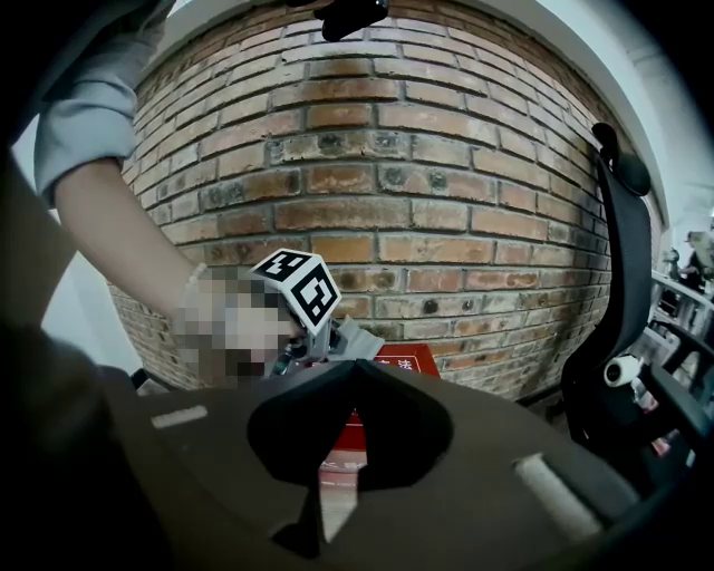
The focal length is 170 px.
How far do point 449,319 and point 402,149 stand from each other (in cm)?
34.8

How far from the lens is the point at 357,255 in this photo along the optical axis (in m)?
0.30

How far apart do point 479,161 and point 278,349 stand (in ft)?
1.45

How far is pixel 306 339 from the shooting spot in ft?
0.55

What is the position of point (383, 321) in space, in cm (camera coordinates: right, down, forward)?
(5.3, 8.6, 34.3)

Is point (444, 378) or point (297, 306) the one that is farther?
point (444, 378)

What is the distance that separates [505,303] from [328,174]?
1.557 feet

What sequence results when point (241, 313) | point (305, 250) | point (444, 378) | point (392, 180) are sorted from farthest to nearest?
point (444, 378)
point (305, 250)
point (392, 180)
point (241, 313)

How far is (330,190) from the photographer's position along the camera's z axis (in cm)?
26.3

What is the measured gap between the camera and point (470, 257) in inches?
11.57

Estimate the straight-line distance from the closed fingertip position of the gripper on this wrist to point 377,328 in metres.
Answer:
0.25

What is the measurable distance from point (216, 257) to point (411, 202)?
0.41 metres

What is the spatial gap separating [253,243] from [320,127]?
24.6 cm

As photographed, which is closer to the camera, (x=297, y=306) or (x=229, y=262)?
(x=297, y=306)

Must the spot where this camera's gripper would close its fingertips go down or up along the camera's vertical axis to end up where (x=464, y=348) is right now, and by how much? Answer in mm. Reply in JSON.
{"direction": "down", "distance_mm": 120}

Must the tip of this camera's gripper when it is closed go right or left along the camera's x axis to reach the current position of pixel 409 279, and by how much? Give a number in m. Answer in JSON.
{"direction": "right", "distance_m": 0.106}

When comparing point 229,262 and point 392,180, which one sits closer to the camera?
point 392,180

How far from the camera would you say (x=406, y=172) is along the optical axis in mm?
251

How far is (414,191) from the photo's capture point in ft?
0.85

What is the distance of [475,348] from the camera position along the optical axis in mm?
369

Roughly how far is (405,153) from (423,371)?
0.38 meters

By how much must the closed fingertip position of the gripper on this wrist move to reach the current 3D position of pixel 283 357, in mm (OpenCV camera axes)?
(-76, 33, 64)

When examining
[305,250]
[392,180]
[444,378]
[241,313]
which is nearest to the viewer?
[241,313]

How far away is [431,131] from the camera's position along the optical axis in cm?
22.3

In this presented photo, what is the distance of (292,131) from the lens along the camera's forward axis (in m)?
0.23

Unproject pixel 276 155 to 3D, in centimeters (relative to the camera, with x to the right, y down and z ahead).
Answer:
(-14.6, -22.4, 24.2)

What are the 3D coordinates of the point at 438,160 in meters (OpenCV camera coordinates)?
(0.142, -0.211, 0.240)
